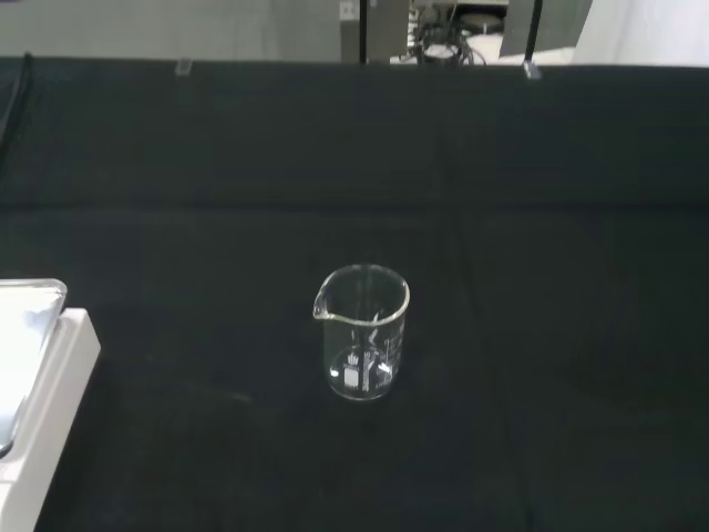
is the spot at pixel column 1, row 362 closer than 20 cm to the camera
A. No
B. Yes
A

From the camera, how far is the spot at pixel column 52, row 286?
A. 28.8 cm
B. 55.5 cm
B

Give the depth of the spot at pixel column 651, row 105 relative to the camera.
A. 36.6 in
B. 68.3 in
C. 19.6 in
A

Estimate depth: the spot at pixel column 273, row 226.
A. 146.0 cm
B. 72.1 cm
B

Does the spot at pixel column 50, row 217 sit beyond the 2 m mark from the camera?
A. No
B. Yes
A

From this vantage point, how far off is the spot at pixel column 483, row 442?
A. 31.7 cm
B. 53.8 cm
B

